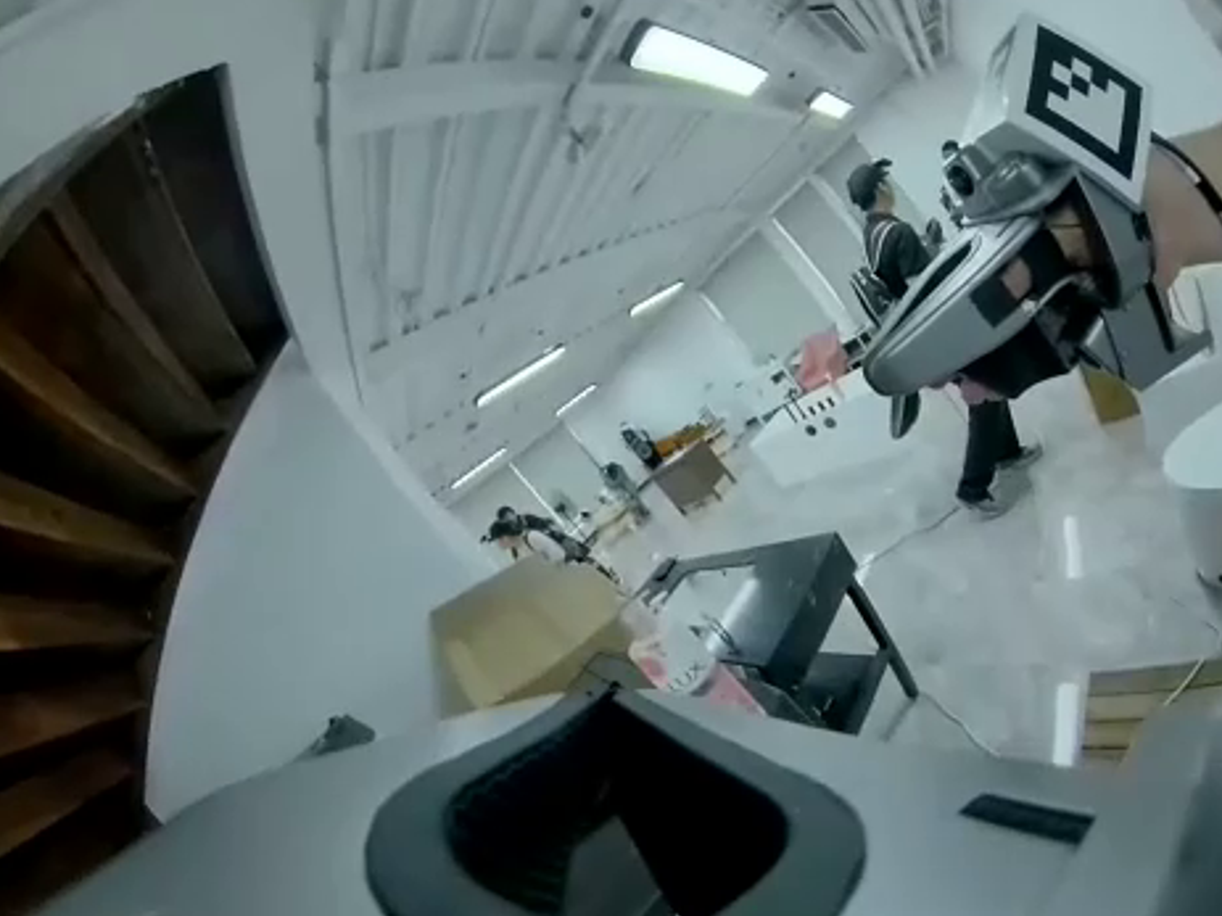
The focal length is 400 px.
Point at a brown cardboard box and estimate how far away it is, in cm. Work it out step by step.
Position in the image: (521, 634)
Edge pixels: (437, 647), (621, 608)
Size in the image = sqrt((621 - 437)^2 + (647 - 608)^2) = 188 px
Real size ≈ 56.4 cm
Depth = focal length * real size / size in the image = 400 * 56.4 / 188 = 120.0 cm
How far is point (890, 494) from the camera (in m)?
2.42
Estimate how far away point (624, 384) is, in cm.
638.1
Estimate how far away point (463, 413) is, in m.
4.29
